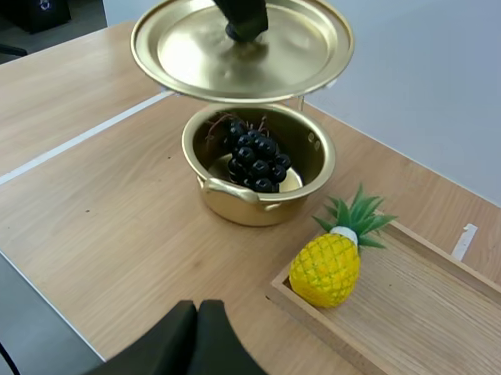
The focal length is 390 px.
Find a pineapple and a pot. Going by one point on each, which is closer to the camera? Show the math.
Pineapple: at (324, 272), depth ≈ 32.7 cm
Pot: at (299, 137), depth ≈ 46.8 cm
Depths: 32.7 < 46.8
Answer: pineapple
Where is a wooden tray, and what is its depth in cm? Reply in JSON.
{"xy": [453, 345], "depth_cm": 35.6}
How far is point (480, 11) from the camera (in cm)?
39.5
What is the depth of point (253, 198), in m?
0.35
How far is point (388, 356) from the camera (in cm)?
34.3
